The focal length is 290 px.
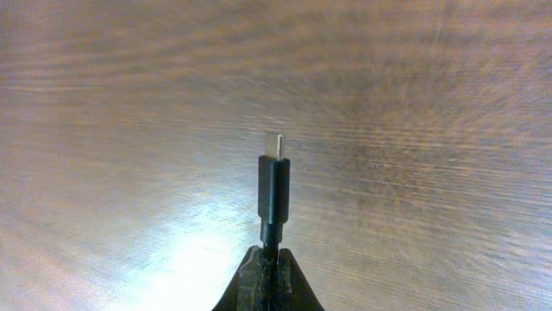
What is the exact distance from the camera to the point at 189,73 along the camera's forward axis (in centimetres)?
14.5

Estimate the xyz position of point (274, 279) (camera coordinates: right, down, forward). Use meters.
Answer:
(0.000, 0.034, 0.080)

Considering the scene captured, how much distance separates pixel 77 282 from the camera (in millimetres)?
281

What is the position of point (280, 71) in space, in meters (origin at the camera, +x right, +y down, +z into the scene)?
(0.002, -0.035, 0.119)

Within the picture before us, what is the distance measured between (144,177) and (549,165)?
0.19 metres

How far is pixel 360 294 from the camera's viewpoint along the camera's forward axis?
12.2 centimetres

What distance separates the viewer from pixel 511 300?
3.72 inches

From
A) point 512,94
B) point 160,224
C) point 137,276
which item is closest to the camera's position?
point 512,94

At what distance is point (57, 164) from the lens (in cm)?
24.5

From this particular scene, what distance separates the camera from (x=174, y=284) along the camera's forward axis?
19.3 cm

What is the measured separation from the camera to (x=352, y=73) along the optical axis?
0.10m

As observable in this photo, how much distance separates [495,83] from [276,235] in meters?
0.08

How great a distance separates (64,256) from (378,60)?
13.17 inches

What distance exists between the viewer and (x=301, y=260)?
13.4 cm

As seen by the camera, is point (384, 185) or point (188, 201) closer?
point (384, 185)

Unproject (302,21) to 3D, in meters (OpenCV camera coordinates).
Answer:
(0.010, -0.051, 0.110)

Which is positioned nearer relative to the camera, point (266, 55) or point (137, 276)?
point (266, 55)

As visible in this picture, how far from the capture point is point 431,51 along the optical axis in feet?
0.30

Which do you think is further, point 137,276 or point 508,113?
point 137,276

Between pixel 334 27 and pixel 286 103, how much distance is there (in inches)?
1.34

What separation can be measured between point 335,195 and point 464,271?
0.05 meters

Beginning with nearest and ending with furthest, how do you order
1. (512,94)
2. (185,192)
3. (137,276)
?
(512,94) < (185,192) < (137,276)

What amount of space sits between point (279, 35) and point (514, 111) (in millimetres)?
83
